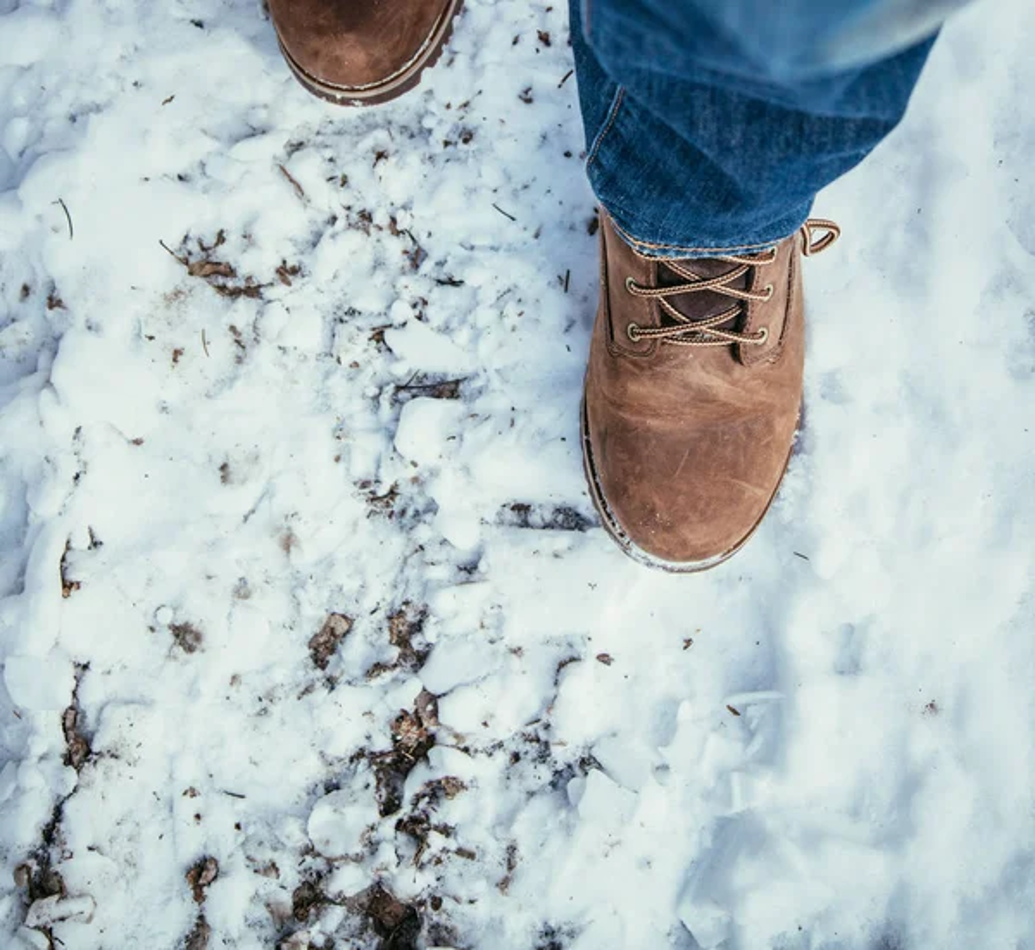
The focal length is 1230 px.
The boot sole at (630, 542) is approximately 10.3 centimetres in width.
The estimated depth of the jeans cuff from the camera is 54.0 centimetres.
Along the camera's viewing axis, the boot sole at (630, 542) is 64.0 centimetres out.
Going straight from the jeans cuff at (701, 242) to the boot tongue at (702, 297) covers 5.5 centimetres.
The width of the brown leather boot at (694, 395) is 10.9 centimetres.
